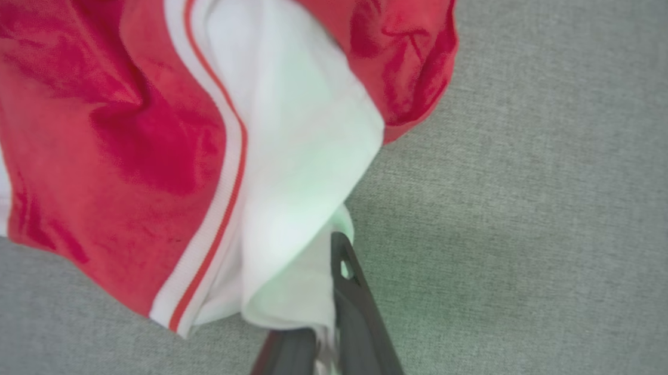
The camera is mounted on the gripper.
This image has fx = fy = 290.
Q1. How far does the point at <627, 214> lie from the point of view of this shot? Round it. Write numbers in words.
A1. Fourteen centimetres.

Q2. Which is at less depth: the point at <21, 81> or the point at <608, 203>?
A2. The point at <21, 81>.

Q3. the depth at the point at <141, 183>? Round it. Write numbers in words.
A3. Ten centimetres.

